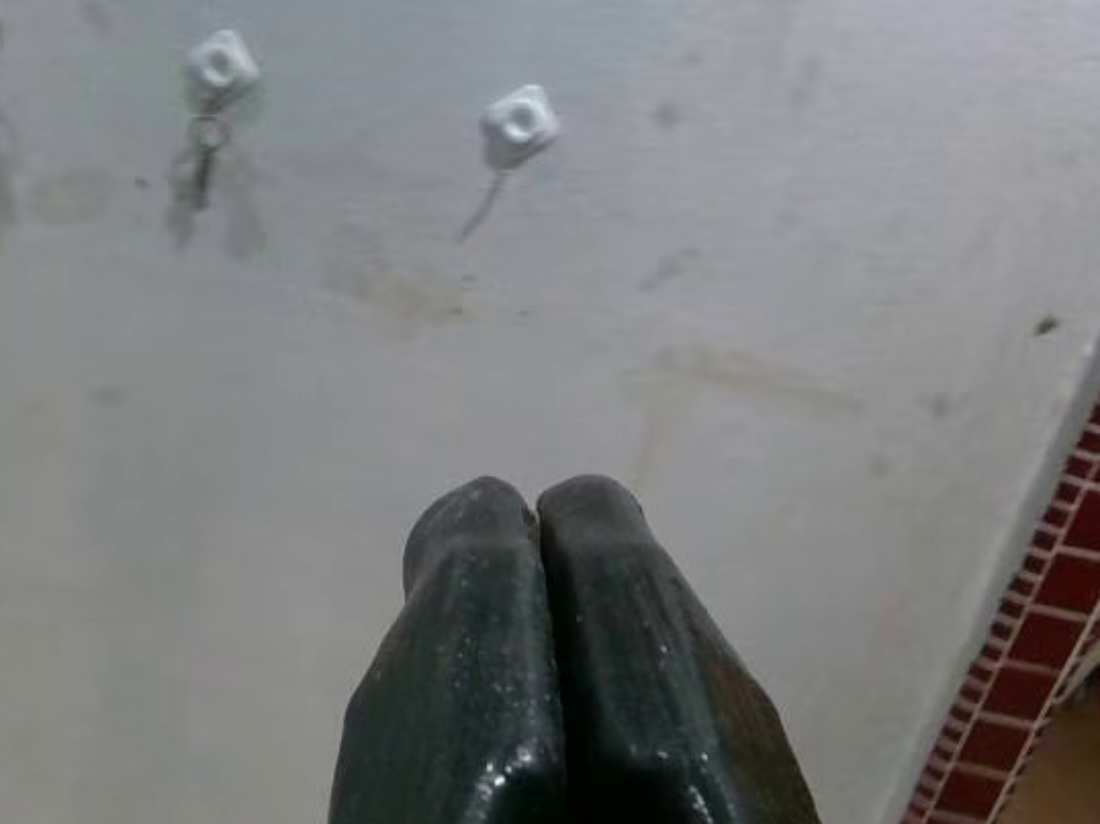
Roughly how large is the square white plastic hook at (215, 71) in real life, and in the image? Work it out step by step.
True span ≈ 5.2 cm
Edges: (194, 84), (248, 51)
Apparent span = √((248 - 194)² + (84 - 51)²) = 63 px
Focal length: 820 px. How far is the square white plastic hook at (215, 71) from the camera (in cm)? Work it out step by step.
Distance = focal length × true span / apparent span = 820 × 5.2 / 63 = 67.7 cm
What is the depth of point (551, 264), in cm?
66.0
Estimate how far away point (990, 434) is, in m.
0.651
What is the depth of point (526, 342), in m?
0.680
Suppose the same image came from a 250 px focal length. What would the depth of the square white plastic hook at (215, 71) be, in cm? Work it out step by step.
Distance = focal length × true span / apparent span = 250 × 5.2 / 63 = 20.6 cm
